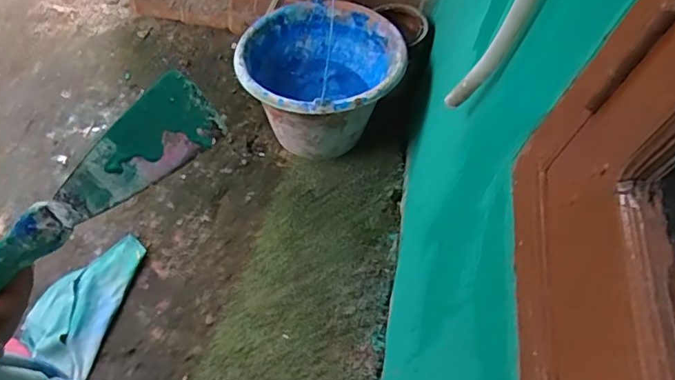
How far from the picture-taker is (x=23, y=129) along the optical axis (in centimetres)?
92.7

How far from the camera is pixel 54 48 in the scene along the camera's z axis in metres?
1.091

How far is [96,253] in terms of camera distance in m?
0.796

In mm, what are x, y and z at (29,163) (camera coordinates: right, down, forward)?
(-546, -48, 892)

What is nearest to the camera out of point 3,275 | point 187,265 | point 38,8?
point 3,275

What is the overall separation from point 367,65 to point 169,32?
1.486ft

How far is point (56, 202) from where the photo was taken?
0.914ft

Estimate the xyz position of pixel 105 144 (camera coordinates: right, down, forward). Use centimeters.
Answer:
(-13.2, -2.6, 29.1)

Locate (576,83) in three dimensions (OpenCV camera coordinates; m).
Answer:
(0.157, -0.071, 0.392)

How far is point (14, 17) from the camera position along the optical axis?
1118 mm

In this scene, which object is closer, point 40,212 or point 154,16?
point 40,212

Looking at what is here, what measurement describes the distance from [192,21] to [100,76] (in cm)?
22.8

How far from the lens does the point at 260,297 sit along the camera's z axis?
797 millimetres

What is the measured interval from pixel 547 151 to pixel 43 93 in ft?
3.144

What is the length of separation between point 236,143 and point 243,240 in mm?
204

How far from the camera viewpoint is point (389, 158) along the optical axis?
3.199 feet

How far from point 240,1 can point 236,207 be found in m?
0.459

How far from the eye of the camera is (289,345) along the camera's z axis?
2.475ft

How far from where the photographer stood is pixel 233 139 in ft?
3.195

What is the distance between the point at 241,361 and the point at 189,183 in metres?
0.339

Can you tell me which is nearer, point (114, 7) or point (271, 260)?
point (271, 260)

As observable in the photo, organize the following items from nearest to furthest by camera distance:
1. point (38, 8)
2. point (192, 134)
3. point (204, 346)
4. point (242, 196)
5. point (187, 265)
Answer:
1. point (192, 134)
2. point (204, 346)
3. point (187, 265)
4. point (242, 196)
5. point (38, 8)

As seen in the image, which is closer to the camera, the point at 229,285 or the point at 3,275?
the point at 3,275
